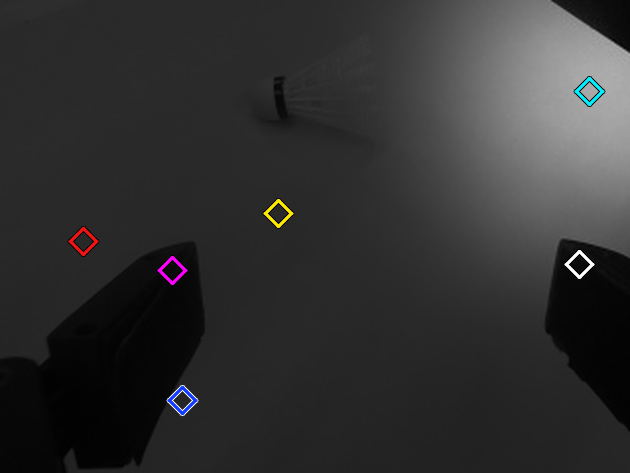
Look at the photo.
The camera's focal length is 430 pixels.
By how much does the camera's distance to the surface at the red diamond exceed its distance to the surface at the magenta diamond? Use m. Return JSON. {"answer_m": 0.143}
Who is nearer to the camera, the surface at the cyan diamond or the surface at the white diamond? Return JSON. {"answer": "surface at the white diamond"}
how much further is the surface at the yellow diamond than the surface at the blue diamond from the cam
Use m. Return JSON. {"answer_m": 0.053}
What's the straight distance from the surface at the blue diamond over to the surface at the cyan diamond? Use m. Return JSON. {"answer_m": 0.386}
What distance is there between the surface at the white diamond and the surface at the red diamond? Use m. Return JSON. {"answer_m": 0.226}
